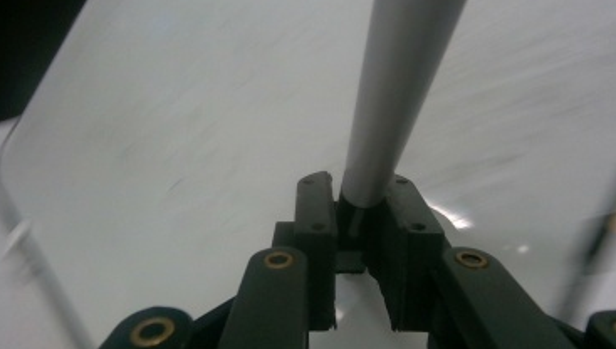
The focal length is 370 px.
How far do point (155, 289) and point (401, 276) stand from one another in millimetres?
130

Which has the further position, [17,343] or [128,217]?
[17,343]

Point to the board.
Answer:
(175,108)

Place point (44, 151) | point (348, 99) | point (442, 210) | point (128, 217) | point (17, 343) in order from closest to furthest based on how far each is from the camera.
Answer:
1. point (442, 210)
2. point (348, 99)
3. point (128, 217)
4. point (17, 343)
5. point (44, 151)

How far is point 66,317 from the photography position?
0.233 m

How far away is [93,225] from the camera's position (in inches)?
8.21

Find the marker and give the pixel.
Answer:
(401, 74)

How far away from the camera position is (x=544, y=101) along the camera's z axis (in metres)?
0.103

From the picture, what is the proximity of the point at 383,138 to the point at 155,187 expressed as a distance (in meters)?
0.152

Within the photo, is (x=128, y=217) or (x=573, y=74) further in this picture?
(x=128, y=217)

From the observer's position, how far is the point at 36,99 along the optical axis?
0.319 meters

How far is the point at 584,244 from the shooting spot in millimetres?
88

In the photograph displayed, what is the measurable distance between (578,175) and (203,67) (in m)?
0.175

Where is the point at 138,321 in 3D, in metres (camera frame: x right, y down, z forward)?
(-0.028, 0.024, 0.059)

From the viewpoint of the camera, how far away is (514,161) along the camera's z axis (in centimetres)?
10.3

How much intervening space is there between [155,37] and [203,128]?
0.098 metres

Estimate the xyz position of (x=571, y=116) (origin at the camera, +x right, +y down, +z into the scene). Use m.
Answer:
(0.073, -0.016, 0.098)

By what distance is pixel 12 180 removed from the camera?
29.2 centimetres

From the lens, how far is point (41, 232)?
0.240 m
